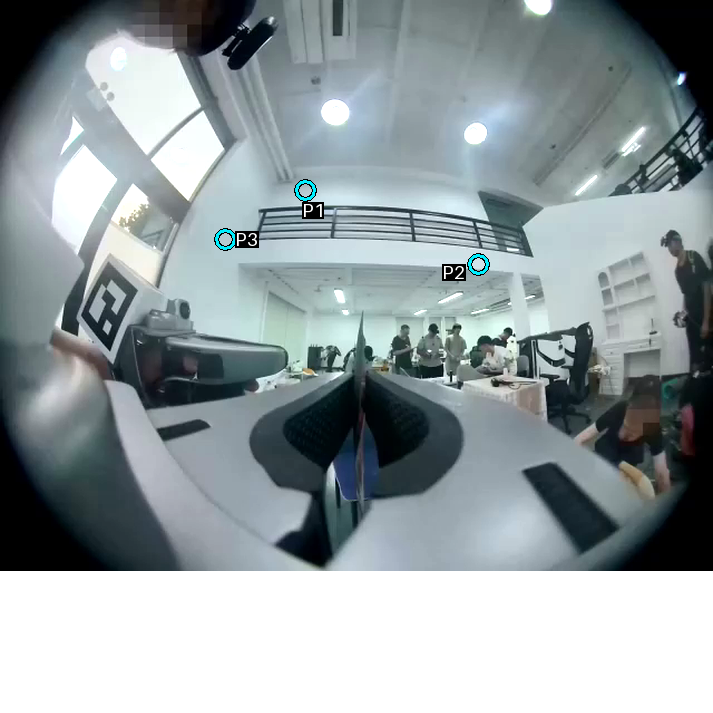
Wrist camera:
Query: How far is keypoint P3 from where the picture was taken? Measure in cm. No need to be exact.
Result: From where the picture was taken, keypoint P3 is about 256 centimetres away.
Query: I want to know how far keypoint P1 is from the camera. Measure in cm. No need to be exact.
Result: Along the camera's viewing axis, keypoint P1 is 396 centimetres out.
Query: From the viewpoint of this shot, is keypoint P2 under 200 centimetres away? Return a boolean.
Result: False
